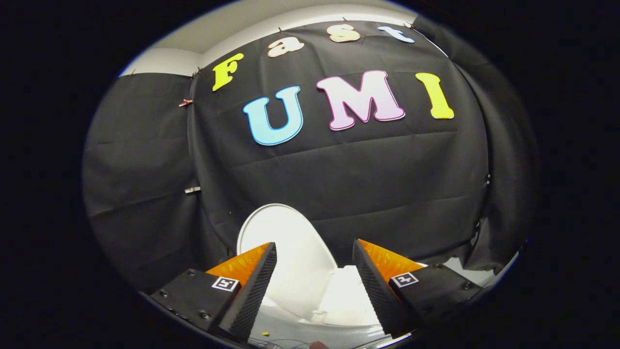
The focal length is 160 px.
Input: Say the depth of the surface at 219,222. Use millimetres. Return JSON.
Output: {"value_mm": 923}
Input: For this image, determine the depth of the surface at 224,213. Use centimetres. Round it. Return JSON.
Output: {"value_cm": 91}
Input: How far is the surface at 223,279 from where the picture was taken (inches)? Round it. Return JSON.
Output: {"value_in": 3}
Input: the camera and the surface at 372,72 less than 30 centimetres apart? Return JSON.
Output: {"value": false}
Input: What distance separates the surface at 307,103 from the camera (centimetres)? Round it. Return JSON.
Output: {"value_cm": 68}
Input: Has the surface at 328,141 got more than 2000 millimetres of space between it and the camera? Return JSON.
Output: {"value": false}
